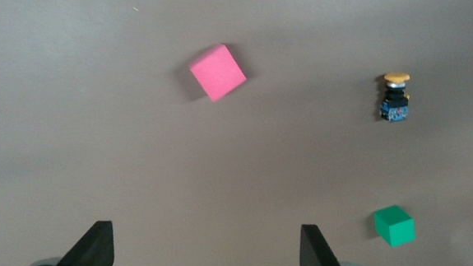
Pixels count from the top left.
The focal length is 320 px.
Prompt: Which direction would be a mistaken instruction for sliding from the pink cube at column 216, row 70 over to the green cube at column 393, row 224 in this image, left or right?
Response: Left.

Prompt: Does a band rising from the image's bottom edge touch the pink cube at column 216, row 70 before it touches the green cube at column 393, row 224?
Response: No.

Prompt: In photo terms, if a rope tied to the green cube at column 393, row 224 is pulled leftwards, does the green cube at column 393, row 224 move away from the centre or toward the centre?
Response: Toward the centre.

